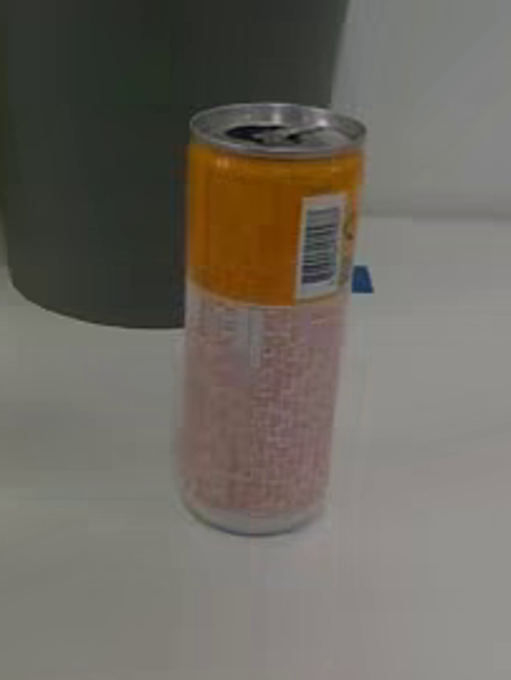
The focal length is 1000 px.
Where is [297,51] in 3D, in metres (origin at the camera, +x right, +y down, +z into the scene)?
(0.017, -0.123, 0.459)

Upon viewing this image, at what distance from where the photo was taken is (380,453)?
1.300ft

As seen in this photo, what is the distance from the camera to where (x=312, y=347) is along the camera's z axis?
0.312 meters

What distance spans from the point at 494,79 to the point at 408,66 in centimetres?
5.2

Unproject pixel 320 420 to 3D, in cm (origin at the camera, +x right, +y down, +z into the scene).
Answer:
(2.1, 2.7, 32.9)

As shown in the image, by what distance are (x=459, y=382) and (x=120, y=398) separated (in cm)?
15.2

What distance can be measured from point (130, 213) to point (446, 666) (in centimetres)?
25.6

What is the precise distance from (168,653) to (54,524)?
7.6 cm

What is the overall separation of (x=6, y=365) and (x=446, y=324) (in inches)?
8.55

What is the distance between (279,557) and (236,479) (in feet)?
0.101

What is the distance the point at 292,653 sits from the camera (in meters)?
0.290

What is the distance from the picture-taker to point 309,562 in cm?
33.1

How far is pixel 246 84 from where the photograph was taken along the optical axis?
0.446 meters

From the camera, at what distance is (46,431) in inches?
15.64

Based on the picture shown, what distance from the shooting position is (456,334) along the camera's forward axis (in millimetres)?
501

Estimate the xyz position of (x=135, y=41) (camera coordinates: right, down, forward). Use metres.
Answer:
(-0.049, -0.118, 0.423)

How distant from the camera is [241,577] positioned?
32.1 cm

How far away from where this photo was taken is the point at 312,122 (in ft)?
1.050
